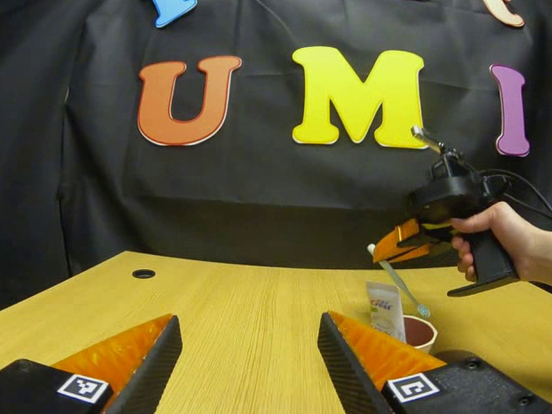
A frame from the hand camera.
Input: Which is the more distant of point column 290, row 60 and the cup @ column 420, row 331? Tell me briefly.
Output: point column 290, row 60
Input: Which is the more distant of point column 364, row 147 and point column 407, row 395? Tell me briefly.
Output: point column 364, row 147
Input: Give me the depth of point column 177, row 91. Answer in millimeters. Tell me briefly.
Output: Approximately 673 millimeters.
